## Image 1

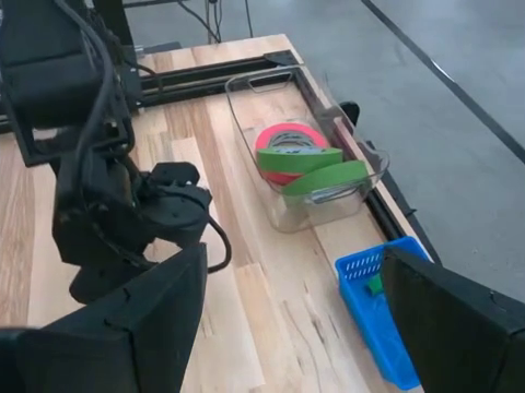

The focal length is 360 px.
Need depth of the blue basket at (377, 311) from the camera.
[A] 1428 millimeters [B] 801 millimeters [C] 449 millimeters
C
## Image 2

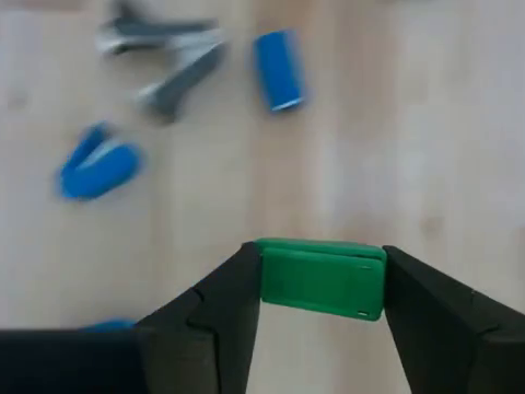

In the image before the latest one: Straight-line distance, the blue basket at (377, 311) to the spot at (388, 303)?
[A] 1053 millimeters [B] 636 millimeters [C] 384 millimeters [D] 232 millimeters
C
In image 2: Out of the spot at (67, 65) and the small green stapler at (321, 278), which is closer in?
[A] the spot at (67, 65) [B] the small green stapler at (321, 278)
B
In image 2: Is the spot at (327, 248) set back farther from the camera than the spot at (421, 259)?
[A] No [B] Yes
A
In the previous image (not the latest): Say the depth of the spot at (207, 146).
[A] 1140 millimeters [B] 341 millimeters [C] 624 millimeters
C
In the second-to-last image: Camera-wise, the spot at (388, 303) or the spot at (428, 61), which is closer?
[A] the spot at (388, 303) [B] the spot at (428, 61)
A
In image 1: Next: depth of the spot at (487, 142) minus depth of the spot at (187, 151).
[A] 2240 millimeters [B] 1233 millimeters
B
